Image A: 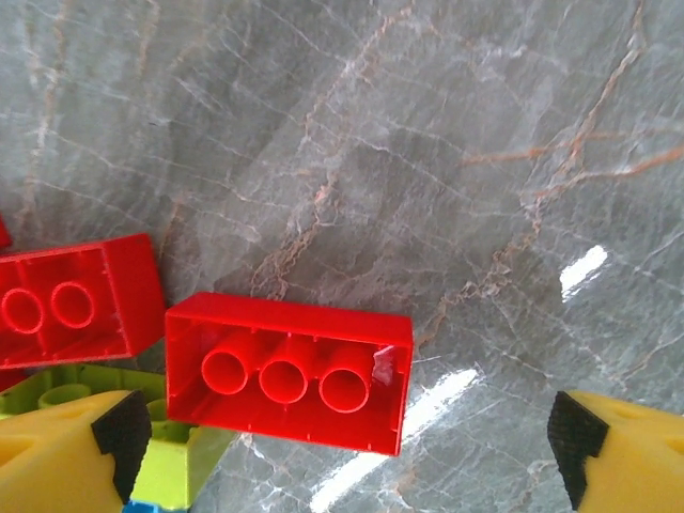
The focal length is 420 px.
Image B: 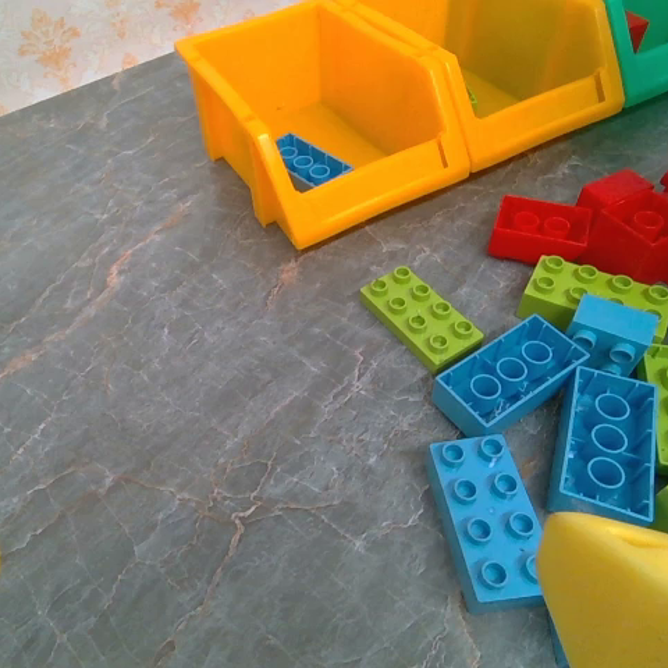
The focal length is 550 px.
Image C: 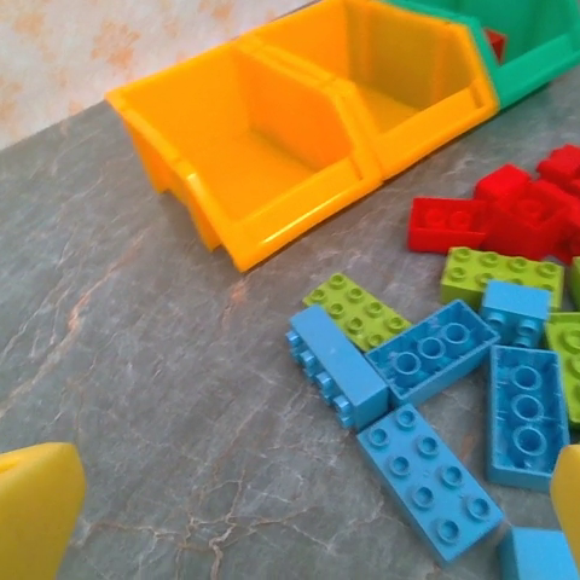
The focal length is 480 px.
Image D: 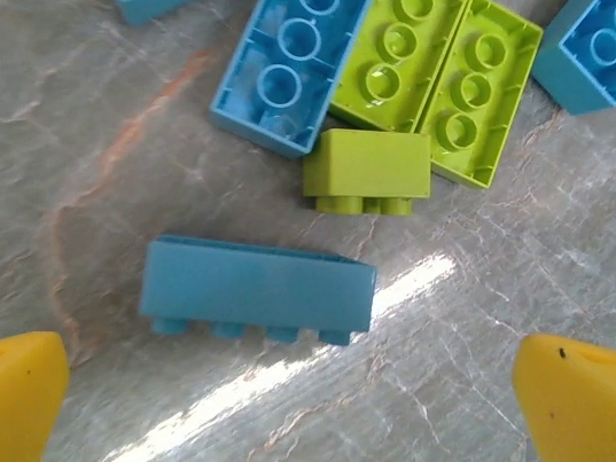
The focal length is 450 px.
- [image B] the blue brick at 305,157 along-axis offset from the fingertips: 312 millimeters
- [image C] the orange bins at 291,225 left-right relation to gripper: Left
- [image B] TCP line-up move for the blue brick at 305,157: Right 25 millimeters, up 20 millimeters
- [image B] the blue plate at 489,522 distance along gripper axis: 87 millimeters
